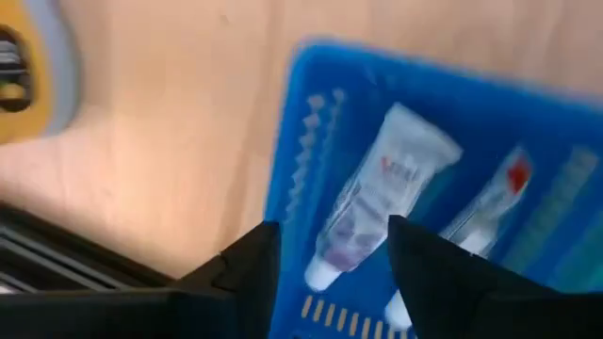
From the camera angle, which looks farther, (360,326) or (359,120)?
(360,326)

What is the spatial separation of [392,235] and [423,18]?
0.092m

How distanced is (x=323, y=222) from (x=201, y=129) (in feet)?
0.291

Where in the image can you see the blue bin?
[311, 141]

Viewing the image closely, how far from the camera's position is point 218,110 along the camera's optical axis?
6.60 inches

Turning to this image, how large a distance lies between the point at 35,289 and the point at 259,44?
0.325m

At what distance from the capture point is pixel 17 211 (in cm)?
25.0

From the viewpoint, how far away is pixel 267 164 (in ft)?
0.566

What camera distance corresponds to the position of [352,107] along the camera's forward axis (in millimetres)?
149

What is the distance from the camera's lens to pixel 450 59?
0.426 feet

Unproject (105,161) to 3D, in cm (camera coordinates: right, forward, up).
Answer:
(-13.4, 20.4, 0.8)

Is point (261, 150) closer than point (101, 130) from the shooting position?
Yes

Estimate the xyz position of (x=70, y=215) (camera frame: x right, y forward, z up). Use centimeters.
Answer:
(-18.1, 23.4, -3.3)

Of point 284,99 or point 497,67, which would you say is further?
point 284,99

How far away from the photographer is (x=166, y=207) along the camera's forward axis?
0.673ft

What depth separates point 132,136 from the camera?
18.9cm

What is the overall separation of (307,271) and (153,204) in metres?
0.114

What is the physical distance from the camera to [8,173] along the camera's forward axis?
234mm
